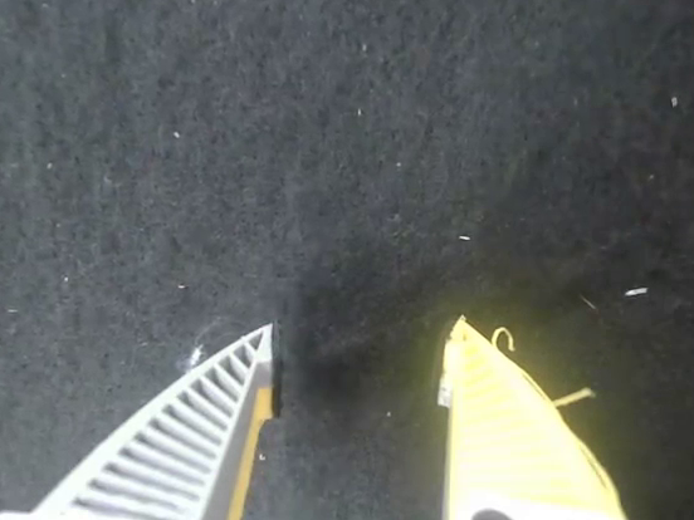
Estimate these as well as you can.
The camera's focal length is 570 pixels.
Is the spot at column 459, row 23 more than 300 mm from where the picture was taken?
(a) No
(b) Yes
(a)
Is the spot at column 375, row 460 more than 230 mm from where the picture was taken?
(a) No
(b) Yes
(a)
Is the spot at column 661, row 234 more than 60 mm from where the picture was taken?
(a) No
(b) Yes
(b)
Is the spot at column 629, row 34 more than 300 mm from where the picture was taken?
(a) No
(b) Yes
(a)
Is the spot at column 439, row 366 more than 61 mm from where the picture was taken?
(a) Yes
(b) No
(a)
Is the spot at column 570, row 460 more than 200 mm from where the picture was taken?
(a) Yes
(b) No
(b)
